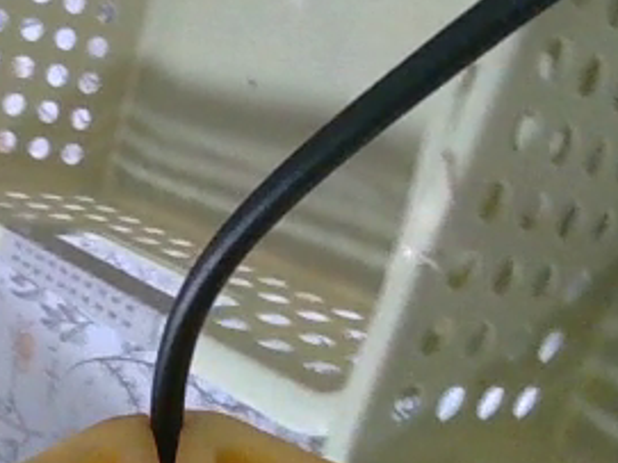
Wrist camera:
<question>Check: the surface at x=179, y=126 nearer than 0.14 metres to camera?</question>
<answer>Nope</answer>
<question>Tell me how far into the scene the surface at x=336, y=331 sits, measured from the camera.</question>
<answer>0.244 metres</answer>
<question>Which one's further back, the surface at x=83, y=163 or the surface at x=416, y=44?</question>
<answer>The surface at x=83, y=163</answer>
